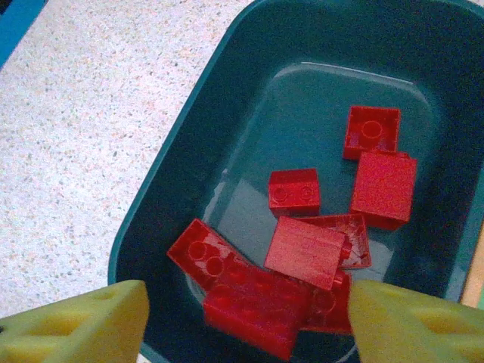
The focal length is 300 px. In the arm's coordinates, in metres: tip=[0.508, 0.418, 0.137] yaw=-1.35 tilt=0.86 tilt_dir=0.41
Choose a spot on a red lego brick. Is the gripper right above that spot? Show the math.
Red lego brick: pixel (373, 126)
Where the gripper would land: (275, 297)
Error right in the picture ~ 0.068 m
Error up in the picture ~ 0.106 m
Picture right, in the arm's axes = (cos(yaw), sin(yaw)) = (cos(-1.35), sin(-1.35)) = (0.219, -0.976)
Picture up, in the arm's axes = (-sin(yaw), cos(yaw)) = (0.976, 0.219)
Move = error right * picture right + error up * picture up = 0.068 * (0.219, -0.976) + 0.106 * (0.976, 0.219) = (0.118, -0.043) m
Target = tip + move = (0.508, 0.418) + (0.118, -0.043) = (0.626, 0.375) m
Distance to move = sqrt(0.118**2 + (-0.043)**2) = 0.126 m
Lined up (within 0.02 m)? 0.126 >= 0.02, so no
